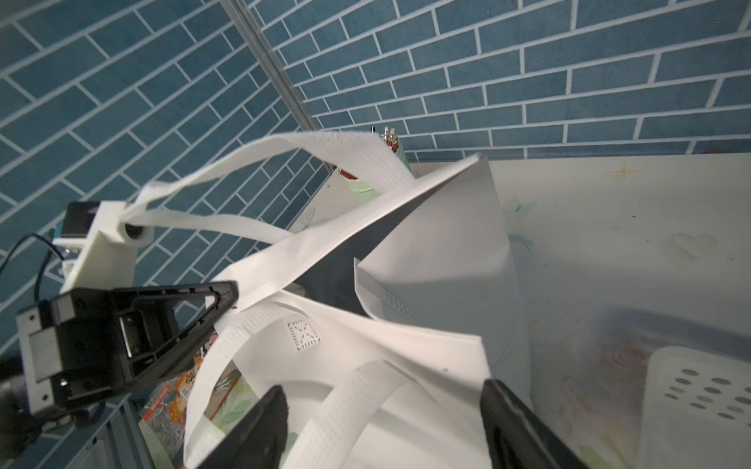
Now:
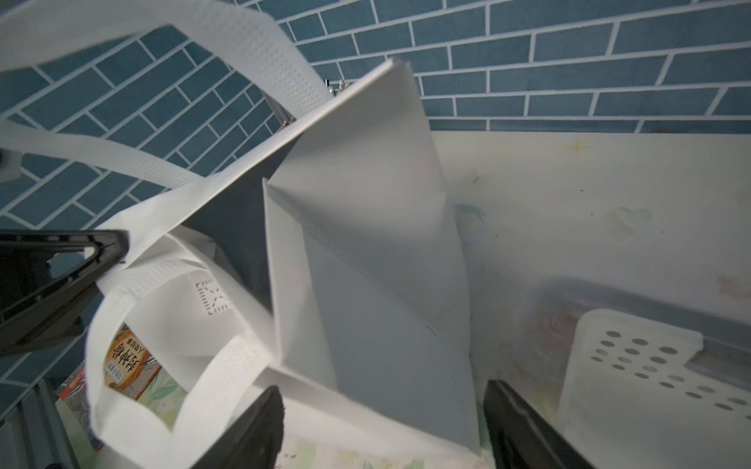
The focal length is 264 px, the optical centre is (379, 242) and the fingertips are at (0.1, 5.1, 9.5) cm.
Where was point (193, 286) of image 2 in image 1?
[285, 325]
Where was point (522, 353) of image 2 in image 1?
[586, 387]
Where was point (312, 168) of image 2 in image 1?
[396, 245]
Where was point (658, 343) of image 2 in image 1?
[742, 383]
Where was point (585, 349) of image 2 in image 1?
[659, 386]
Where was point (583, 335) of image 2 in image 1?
[656, 372]
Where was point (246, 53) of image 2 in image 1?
[353, 159]
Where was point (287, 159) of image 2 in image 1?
[379, 245]
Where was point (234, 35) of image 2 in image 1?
[348, 150]
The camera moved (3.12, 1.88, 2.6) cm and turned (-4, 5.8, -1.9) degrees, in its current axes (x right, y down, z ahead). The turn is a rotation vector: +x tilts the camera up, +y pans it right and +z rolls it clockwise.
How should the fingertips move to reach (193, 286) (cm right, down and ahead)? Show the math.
Match in image 1: (285, 325)
Lens distortion: small
Corrected for the turn = (285, 325) rotated by (4, -5.8, 1.9) degrees = (253, 305)
Shift in x = 253 - 193 = 60 px
Pixels from centre = 253 - 379 = -126 px
Depth = (focal length * move right - pixels from centre * move ahead) / shift = (264 * 3.12 - (-126) * 2.6) / 60 = (823.68 - (-327.6)) / 60 = 1151.28 / 60 = 19.2 cm
Right of the camera ≈ -13.6 cm
Down from the camera ≈ 2.9 cm
From the fingertips = (right, down, depth) - fingertips = (-13.6, 2.9, 19.2) - (0.1, 5.1, 9.5) = (-13.7, -2.2, 9.7) cm
Would closing now pinch that exact spot? no
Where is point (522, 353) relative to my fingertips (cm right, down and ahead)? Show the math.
Match in image 1: (586, 387)
Lens distortion: small, but non-square pixels can throw off triangulation
Estimated depth ≈ 27.3 cm
Right of the camera ≈ 14.8 cm
Down from the camera ≈ 10.7 cm
From the fingertips = (right, down, depth) - fingertips = (14.8, 10.7, 27.3) - (0.1, 5.1, 9.5) = (14.7, 5.6, 17.8) cm
Would closing now pinch that exact spot? no
